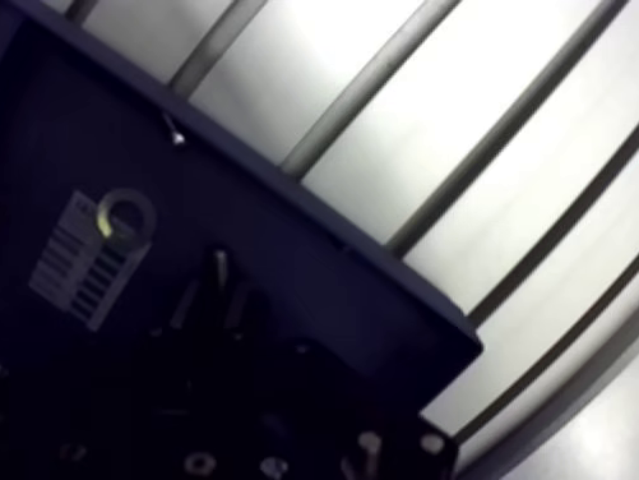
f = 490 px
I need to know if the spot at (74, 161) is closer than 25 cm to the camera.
yes
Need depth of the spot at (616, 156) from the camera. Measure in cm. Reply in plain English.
The camera is separated from the spot at (616, 156) by 18.2 cm.
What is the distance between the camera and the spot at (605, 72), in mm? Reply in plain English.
The camera sees the spot at (605, 72) at a depth of 164 mm.
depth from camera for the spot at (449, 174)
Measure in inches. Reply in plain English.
The spot at (449, 174) is at a depth of 6.9 in.
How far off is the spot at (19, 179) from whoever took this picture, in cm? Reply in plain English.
The z-distance from the camera to the spot at (19, 179) is 16.0 cm.
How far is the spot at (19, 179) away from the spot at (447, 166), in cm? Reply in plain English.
Taking depth into account, the spot at (19, 179) and the spot at (447, 166) are 16.1 cm apart.
